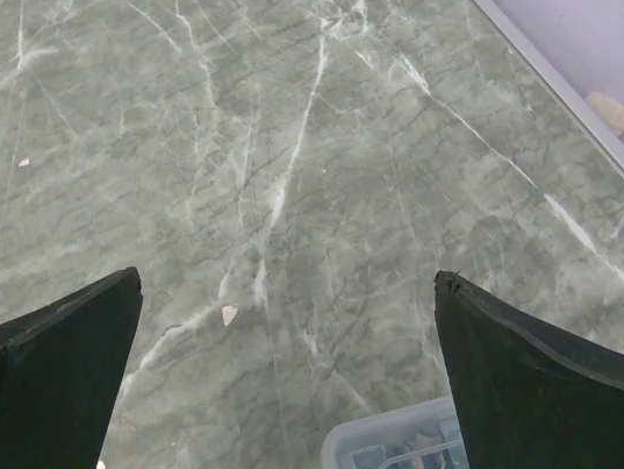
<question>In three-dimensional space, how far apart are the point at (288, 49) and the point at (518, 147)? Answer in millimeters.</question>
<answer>135 mm</answer>
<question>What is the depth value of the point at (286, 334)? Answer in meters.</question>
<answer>0.210 m</answer>
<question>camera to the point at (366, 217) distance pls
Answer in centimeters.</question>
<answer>23.4 cm</answer>
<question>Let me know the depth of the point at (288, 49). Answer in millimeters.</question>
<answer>283 mm</answer>
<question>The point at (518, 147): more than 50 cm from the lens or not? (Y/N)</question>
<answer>N</answer>
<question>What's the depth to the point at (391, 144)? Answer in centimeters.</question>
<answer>25.2 cm</answer>
